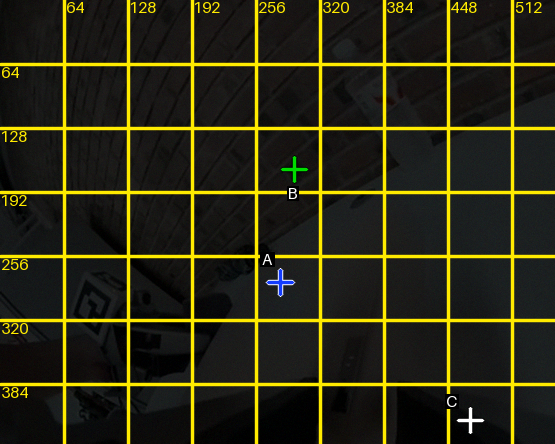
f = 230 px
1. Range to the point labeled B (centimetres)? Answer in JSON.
{"value_cm": 55}
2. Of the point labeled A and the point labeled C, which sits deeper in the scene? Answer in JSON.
{"value": "point labeled A"}
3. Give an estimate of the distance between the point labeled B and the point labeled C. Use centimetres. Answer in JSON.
{"value_cm": 55}
